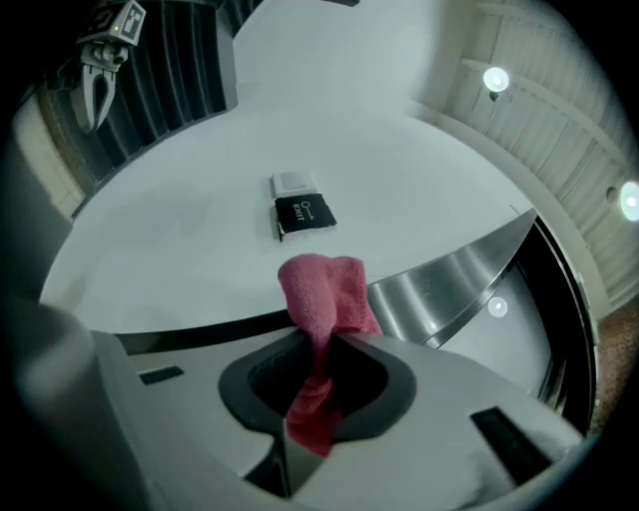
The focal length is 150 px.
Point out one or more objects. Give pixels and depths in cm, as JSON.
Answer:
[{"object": "cloth", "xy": [322, 294], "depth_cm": 10.3}]

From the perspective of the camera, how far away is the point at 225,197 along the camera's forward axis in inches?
10.21

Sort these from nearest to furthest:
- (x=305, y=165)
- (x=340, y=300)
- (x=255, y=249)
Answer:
(x=340, y=300) < (x=255, y=249) < (x=305, y=165)

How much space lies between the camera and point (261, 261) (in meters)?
0.191

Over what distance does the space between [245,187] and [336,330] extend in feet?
1.013

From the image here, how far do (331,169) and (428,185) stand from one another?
245 mm

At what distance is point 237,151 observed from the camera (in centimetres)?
37.8

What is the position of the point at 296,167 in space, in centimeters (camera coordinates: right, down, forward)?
(-5.9, -19.4, 31.9)

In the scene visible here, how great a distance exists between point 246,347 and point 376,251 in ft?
0.630

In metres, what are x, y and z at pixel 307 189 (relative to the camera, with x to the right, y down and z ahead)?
(-0.028, -0.119, 0.276)

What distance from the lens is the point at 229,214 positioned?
9.24 inches

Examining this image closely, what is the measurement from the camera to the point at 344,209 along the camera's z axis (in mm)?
250

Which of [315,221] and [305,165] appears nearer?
[315,221]

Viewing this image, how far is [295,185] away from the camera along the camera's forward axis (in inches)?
11.06

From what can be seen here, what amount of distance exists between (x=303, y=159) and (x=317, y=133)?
220 millimetres

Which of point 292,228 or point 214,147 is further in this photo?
point 214,147

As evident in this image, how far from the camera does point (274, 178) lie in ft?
0.958

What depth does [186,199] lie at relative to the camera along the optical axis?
0.845 feet
